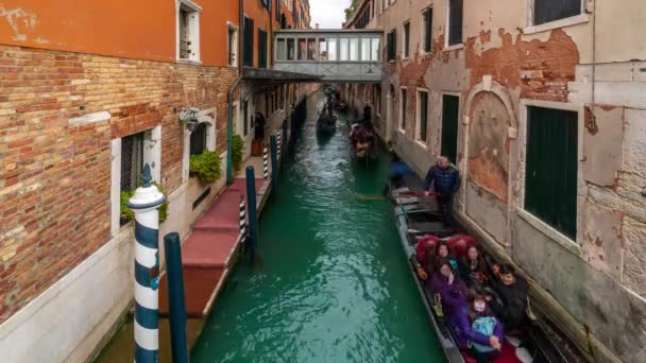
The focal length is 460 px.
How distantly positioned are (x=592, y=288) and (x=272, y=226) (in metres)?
6.52

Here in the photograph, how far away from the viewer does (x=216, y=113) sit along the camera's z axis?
987 cm

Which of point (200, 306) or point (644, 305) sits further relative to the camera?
point (200, 306)

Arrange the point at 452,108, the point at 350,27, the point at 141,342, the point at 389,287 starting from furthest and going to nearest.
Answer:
1. the point at 350,27
2. the point at 452,108
3. the point at 389,287
4. the point at 141,342

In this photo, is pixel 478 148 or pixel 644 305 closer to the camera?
pixel 644 305

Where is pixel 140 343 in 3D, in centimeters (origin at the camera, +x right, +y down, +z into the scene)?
(-142, 126, 361)

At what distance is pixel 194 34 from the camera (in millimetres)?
8242

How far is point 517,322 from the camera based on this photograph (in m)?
5.01

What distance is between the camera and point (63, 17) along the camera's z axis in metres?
3.97

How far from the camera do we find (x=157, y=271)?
11.9 feet

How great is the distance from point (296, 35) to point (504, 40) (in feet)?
47.5

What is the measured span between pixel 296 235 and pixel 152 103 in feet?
13.9

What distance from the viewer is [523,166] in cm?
641

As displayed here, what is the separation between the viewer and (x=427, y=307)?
5.80 meters

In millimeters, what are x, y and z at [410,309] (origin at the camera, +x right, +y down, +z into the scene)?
(1232, 1800, 6508)

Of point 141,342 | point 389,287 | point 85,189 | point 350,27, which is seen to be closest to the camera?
point 141,342

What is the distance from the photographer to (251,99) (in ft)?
47.8

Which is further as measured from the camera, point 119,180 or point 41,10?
point 119,180

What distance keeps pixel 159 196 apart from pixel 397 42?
561 inches

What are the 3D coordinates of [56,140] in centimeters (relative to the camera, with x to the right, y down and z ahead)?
(-230, -35, 399)

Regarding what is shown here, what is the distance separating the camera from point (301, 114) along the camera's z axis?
1112 inches

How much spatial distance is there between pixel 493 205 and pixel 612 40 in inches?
137

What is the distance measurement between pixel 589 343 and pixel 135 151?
5.80 meters
